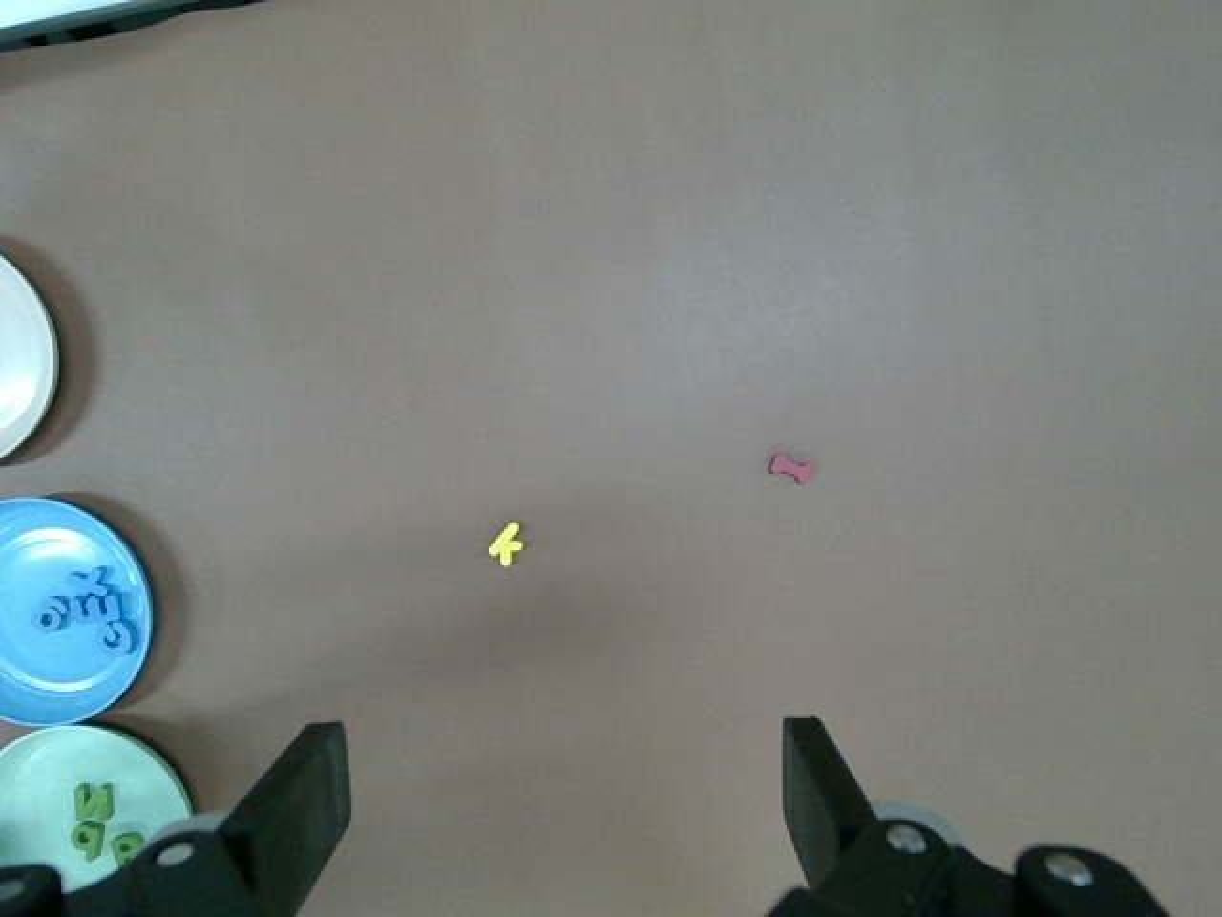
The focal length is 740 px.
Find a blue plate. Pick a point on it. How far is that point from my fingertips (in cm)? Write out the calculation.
Where the fingertips would meet: at (566, 730), depth ~ 16.4 cm
Blue plate: at (73, 587), depth ~ 64.5 cm
Ahead = object depth - fingertip depth = 64.5 - 16.4 = 48.1 cm
Right of the fingertips ~ -46.7 cm
Down from the fingertips ~ 5.1 cm
Distance = sqrt(ahead**2 + right**2 + down**2) = sqrt(48.1**2 + (-46.7)**2 + 5.1**2) = 67.2 cm
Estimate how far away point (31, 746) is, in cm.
64.6
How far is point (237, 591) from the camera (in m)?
0.641
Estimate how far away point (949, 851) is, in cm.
10.1
